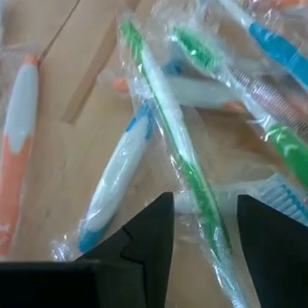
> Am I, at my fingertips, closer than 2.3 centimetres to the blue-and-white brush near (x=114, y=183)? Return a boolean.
False
